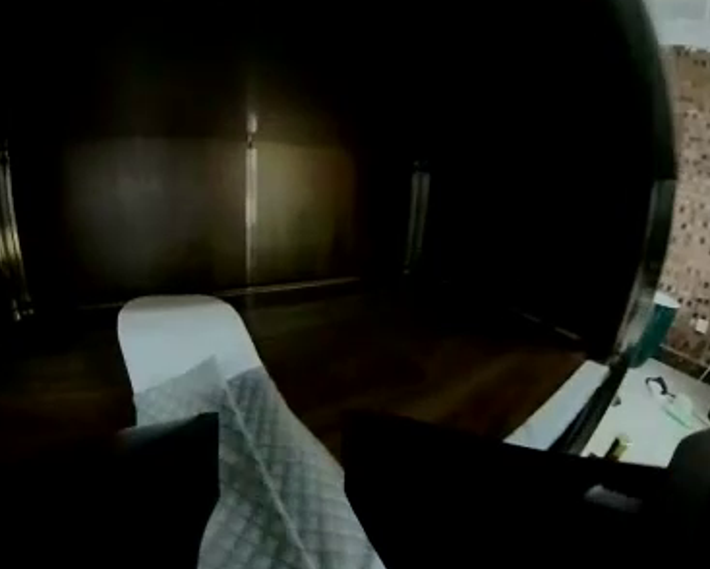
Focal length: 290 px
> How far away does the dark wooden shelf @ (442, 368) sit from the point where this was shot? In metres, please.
0.289 m
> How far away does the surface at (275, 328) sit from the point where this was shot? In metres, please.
0.328 m
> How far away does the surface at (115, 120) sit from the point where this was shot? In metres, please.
0.248 m
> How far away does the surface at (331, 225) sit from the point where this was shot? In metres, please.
0.486 m
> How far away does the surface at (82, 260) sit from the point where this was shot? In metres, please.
0.270 m
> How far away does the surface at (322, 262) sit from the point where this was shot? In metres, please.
0.495 m
